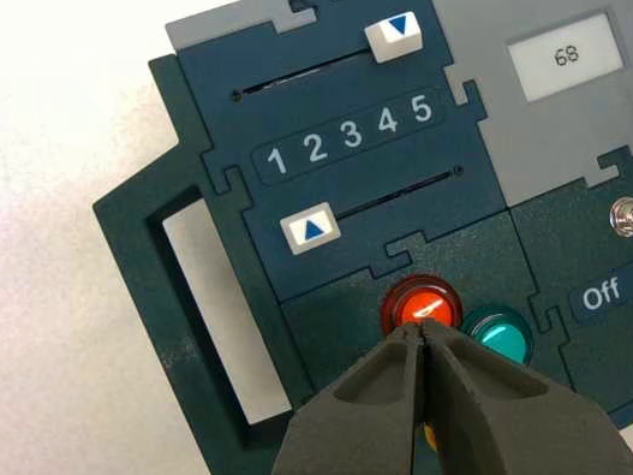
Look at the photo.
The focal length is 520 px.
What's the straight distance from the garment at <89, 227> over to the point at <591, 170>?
I can't tell, because I don't see any garment.
